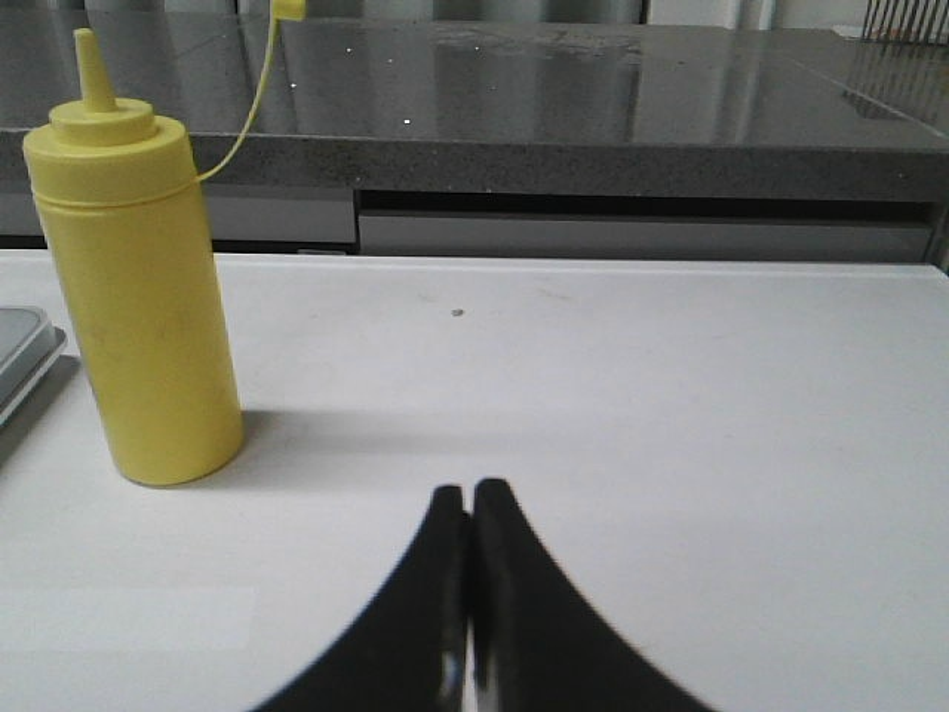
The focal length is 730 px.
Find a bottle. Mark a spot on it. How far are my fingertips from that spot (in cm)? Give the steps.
Where the fingertips would meet: pixel (488, 539), depth ~ 11.7 cm
Bottle: pixel (113, 177), depth ~ 27.5 cm
Ahead = object depth - fingertip depth = 27.5 - 11.7 = 15.8 cm
Right of the fingertips ~ -13.6 cm
Down from the fingertips ~ -9.2 cm
Distance = sqrt(ahead**2 + right**2 + down**2) = sqrt(15.8**2 + (-13.6)**2 + (-9.2)**2) = 22.8 cm
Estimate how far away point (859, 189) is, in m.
0.543
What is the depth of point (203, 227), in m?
0.308
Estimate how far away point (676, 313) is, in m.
0.511
